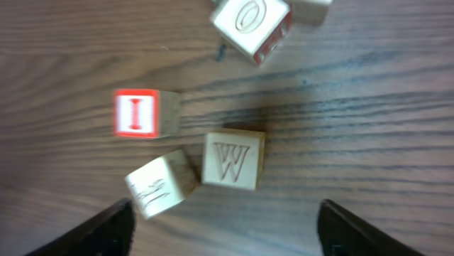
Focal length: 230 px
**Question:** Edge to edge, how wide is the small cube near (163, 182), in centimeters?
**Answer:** 4 cm

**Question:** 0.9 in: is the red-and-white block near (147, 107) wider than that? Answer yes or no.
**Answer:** Yes

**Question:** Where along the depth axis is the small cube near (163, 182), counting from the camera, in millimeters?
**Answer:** 139 mm

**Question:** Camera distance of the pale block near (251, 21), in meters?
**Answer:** 0.12 m

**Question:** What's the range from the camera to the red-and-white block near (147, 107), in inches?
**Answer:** 5 in

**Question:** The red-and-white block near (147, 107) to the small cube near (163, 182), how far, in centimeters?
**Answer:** 5 cm

